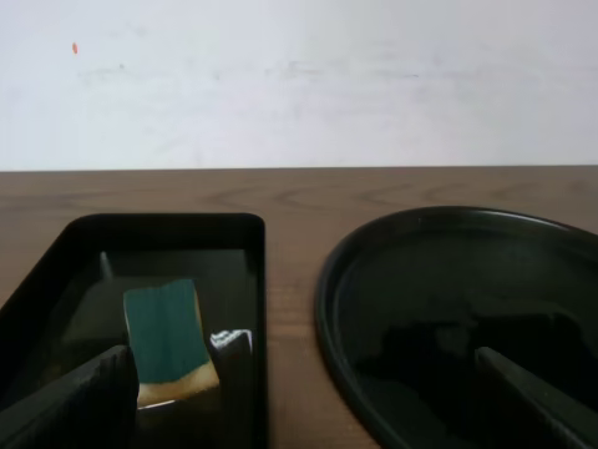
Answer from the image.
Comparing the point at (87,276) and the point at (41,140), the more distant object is the point at (41,140).
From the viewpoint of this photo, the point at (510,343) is 12.7 inches away.
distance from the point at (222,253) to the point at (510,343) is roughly 10.8 inches
